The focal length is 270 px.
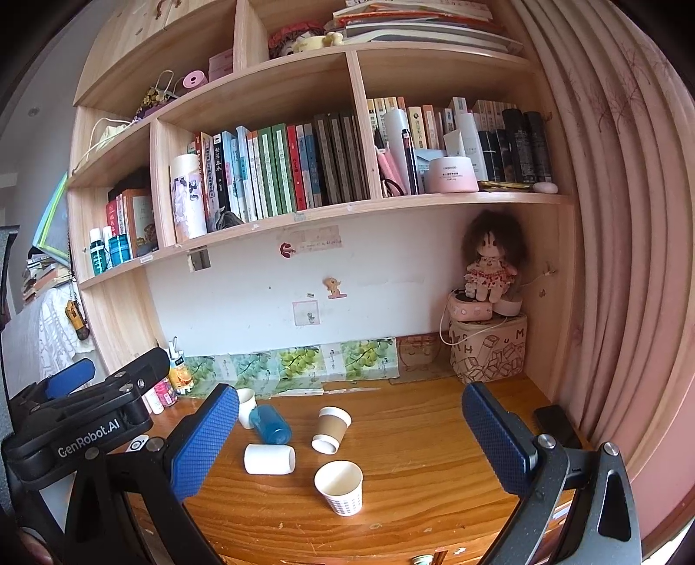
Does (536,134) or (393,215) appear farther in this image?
(393,215)

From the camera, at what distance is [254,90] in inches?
14.20

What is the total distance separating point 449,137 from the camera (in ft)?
1.342

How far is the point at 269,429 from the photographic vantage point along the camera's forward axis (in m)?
0.503

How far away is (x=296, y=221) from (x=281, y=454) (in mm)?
405

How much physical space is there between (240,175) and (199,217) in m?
0.135

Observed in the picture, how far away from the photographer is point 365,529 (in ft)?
1.004

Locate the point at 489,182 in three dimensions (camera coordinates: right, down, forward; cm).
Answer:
(22.0, -19.7, 35.3)

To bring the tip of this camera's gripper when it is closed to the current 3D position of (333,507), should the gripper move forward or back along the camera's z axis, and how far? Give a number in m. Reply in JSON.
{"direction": "forward", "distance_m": 0.197}

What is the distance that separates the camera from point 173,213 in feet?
1.314

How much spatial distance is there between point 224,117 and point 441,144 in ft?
1.555

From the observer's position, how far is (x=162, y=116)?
319 mm

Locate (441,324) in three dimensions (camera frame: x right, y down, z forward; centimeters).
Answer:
(25.4, 5.1, 72.8)

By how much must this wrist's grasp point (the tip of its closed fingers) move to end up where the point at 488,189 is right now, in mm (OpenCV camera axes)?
(216, -222, 227)

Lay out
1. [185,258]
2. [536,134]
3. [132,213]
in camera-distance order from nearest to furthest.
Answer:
[536,134]
[132,213]
[185,258]

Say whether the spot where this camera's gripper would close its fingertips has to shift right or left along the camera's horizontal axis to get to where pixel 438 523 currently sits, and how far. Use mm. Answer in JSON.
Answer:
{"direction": "right", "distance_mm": 131}

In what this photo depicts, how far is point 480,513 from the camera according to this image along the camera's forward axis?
0.287 m

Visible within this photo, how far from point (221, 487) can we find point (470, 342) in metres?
0.631

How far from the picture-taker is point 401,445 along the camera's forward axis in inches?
18.83

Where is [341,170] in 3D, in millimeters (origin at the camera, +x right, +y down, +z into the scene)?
(-20, -266, 478)

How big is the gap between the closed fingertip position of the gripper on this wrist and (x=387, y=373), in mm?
642

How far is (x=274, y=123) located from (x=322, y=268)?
15.94 inches

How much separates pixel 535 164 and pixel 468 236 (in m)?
0.294

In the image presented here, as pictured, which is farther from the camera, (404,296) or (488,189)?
(404,296)

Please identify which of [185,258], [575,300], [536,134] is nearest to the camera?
[536,134]

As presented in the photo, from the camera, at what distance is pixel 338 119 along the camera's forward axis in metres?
0.444

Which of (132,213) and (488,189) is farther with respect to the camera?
(132,213)
